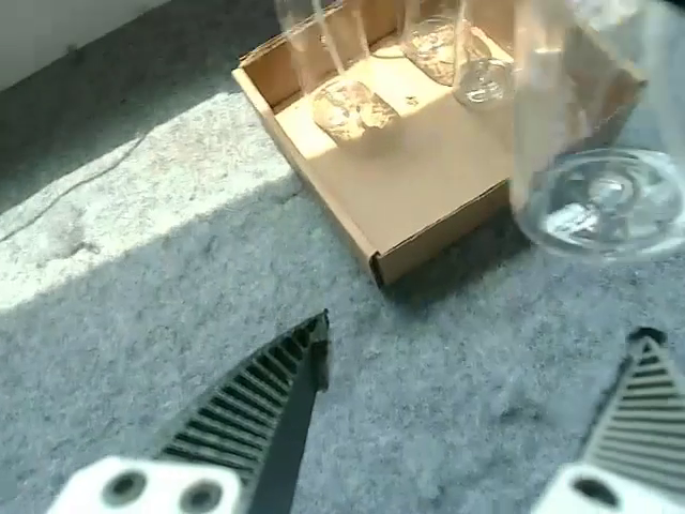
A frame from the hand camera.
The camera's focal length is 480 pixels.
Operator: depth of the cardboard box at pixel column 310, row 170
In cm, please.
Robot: 23.9
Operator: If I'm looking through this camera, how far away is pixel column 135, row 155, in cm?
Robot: 32.4
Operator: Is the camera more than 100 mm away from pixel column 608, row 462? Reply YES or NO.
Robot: NO.
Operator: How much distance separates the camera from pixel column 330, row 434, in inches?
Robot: 9.0
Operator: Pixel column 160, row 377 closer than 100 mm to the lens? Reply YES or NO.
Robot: NO.
